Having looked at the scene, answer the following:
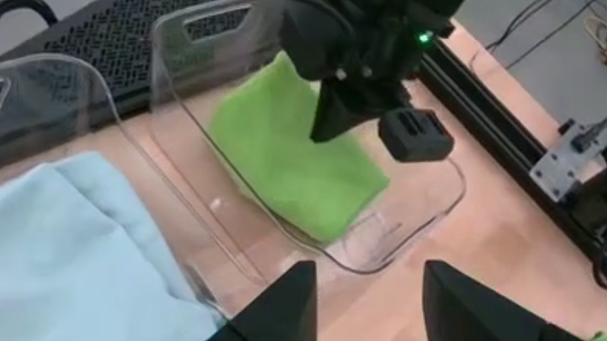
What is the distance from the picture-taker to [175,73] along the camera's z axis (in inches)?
18.31

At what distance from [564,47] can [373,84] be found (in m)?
3.190

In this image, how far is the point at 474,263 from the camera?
523 millimetres

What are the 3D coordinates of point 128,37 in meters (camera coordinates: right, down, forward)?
(-0.298, -0.226, 0.882)

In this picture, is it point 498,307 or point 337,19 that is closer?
point 498,307

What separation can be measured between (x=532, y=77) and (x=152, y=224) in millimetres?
2748

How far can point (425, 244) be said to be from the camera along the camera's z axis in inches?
20.09

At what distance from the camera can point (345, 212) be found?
17.89 inches

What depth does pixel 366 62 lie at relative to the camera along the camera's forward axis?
33.9 cm

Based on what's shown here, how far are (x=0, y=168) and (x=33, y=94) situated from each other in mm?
63

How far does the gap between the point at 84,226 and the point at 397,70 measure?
237 mm

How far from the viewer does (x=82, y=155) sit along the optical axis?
1.178 ft

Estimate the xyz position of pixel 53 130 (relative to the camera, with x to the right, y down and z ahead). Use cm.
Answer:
(-20.1, -3.2, 41.3)

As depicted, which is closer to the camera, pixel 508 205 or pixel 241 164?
pixel 241 164

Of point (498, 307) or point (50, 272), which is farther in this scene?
point (50, 272)

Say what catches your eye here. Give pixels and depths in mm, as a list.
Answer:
- folded light blue towel [61, 256]: 318 mm
- folded green towel [292, 148]: 465 mm

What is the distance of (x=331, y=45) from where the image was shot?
323 mm

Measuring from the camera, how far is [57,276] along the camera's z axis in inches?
12.31
